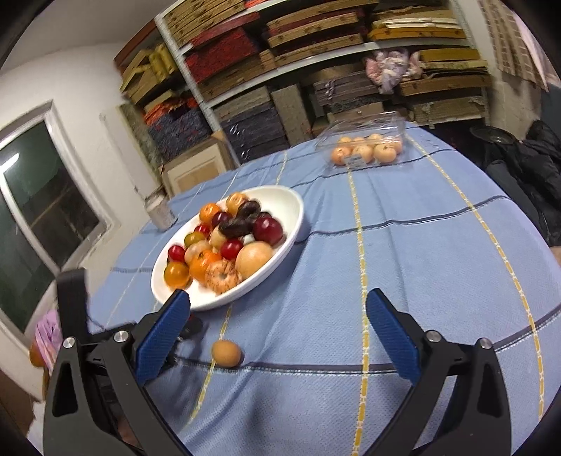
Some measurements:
In terms of depth, which comes first from the camera: point column 316, row 127 or point column 444, row 198?
Answer: Point column 444, row 198.
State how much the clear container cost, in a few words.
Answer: Can't tell from the photo.
Which of these is closer to the viewer: point column 414, row 102 or the tan fruit at column 226, row 353?
Answer: The tan fruit at column 226, row 353.
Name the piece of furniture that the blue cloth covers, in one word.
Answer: Table
Is the separation between the plate at column 298, row 210 and the camera under 200 millimeters?
Answer: No.
Identify whichever of point column 407, row 73 and point column 376, row 283 lies farther from the camera.
Answer: Point column 407, row 73.
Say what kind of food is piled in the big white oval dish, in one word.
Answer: Fruit
